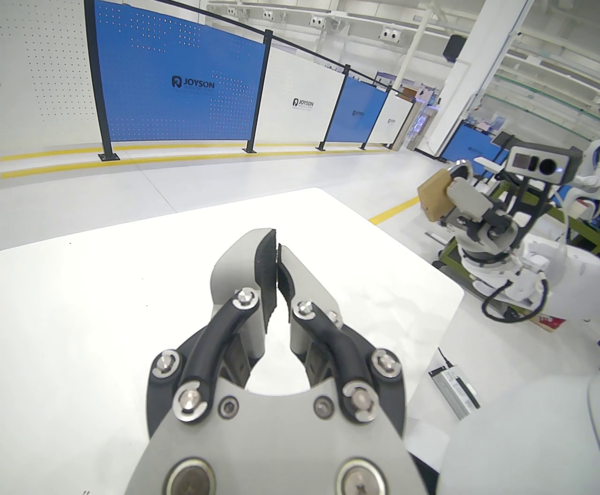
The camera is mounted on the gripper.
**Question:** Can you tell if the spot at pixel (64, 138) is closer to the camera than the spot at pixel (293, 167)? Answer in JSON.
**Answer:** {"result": true}

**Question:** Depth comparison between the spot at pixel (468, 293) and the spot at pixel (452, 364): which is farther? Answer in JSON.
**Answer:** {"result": "spot at pixel (468, 293)"}

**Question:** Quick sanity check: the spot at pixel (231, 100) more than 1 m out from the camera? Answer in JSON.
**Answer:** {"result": true}

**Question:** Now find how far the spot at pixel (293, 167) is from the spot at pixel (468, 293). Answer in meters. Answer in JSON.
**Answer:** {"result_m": 2.08}

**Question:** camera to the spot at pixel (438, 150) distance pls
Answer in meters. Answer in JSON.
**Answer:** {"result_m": 5.51}

